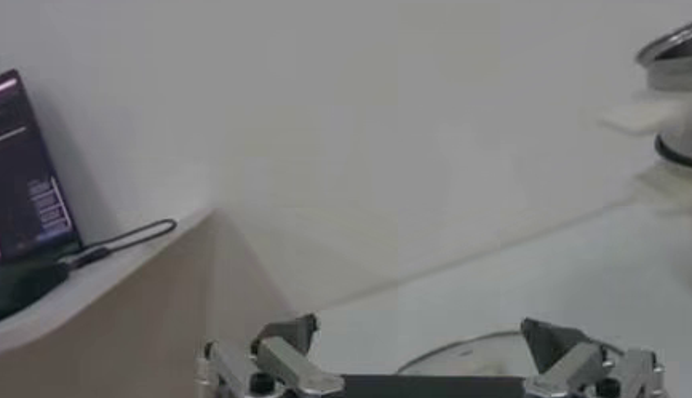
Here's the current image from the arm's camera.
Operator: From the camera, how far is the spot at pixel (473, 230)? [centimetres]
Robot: 70.8 cm
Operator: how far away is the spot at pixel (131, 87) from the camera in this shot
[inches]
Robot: 29.5 in
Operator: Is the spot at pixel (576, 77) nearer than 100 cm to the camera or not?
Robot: yes
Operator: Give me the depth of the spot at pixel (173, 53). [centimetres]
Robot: 72.4 cm
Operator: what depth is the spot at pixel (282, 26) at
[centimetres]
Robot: 68.6 cm
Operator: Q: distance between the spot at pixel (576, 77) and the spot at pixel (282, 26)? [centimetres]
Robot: 37.9 cm
